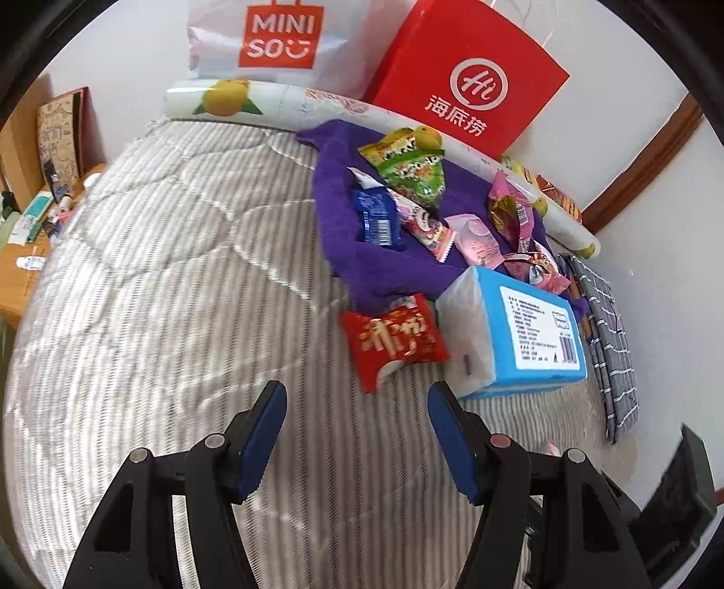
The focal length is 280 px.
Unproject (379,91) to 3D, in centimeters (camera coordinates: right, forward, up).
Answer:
(2.9, 28.2, 29.7)

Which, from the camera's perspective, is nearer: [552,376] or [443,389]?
[443,389]

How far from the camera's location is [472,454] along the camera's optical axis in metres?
0.069

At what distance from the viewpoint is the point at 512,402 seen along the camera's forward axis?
22.5cm

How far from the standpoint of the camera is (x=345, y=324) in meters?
0.192

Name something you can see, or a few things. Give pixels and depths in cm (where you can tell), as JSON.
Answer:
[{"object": "purple cloth", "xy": [375, 262], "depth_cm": 18.1}, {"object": "blue tissue pack", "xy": [520, 335], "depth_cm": 17.4}, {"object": "wooden side table", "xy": [26, 253]}, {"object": "red paper bag", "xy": [467, 86], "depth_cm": 25.7}, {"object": "fruit-print roll", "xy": [253, 101], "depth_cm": 22.7}, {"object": "grey checked cloth", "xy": [611, 335]}]

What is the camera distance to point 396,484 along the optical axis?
155mm

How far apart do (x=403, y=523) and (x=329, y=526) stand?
0.167ft

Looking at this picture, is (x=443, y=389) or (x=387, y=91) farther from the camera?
(x=387, y=91)

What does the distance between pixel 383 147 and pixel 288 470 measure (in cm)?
31.1

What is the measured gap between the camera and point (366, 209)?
0.209 m

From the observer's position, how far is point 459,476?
0.235 ft

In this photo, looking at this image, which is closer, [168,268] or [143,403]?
[143,403]

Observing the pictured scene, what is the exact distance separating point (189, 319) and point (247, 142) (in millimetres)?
218

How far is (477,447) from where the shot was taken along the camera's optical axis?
7.1 cm

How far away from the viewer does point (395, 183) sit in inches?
9.83

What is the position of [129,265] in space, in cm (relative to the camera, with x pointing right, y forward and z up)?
(-16.7, 15.1, 3.6)

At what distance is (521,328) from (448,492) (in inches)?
5.17
